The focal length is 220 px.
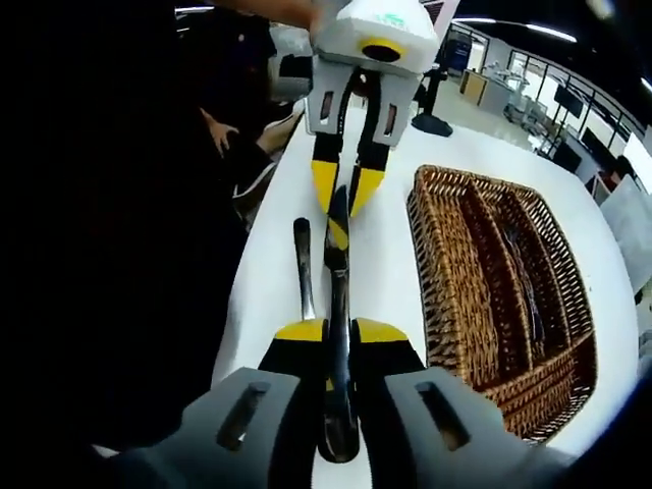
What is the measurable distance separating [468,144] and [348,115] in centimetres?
29.6

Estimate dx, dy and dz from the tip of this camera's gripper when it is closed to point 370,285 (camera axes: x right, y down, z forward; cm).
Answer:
(2.0, 0.2, 7.4)

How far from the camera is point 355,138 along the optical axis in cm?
38.1

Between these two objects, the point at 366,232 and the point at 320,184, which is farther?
the point at 366,232

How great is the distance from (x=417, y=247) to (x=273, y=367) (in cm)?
19.6

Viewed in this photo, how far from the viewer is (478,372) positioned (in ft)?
0.44

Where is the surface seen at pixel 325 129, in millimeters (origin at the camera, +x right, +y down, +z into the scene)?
(-9, -77, 159)

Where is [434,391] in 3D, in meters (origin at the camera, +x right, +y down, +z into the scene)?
(0.031, 0.053, 0.049)

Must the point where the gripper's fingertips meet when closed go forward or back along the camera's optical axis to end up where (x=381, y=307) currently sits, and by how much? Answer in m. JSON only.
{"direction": "forward", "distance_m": 0.060}

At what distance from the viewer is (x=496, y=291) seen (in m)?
0.17

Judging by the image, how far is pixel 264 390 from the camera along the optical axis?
5.3 centimetres

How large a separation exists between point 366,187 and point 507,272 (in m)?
0.17

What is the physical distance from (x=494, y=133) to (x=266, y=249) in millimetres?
3939

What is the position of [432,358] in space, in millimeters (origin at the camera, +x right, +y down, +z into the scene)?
(82, 113, 147)

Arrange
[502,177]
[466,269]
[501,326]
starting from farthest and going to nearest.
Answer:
[502,177]
[466,269]
[501,326]

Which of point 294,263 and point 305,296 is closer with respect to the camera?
point 305,296

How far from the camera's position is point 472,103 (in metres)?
3.58

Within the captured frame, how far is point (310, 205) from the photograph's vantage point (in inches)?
10.45

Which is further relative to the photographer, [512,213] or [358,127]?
[358,127]

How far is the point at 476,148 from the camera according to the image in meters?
0.41

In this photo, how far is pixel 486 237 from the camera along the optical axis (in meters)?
0.21

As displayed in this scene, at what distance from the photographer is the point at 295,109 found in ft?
2.32

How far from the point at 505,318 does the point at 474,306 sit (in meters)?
0.04

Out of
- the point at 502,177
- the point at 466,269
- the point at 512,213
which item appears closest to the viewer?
the point at 466,269

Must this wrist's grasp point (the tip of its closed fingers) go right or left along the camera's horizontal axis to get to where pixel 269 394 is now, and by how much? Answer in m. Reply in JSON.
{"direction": "left", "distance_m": 0.032}

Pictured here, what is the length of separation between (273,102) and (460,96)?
524.6 centimetres

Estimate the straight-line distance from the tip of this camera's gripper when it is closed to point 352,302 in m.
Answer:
0.06
